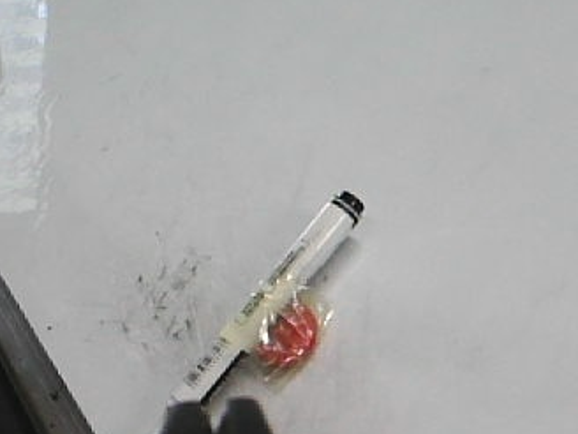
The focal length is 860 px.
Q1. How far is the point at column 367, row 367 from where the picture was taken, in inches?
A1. 13.7 inches or so.

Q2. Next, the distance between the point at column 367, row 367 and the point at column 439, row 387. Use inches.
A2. Roughly 1.2 inches.

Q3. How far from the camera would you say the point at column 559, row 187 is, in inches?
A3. Roughly 14.0 inches.

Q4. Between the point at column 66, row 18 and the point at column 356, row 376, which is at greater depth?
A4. The point at column 66, row 18 is farther.

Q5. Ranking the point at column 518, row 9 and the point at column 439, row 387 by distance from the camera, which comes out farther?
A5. The point at column 518, row 9, I'd say.

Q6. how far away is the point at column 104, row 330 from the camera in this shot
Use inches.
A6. Around 16.4 inches.

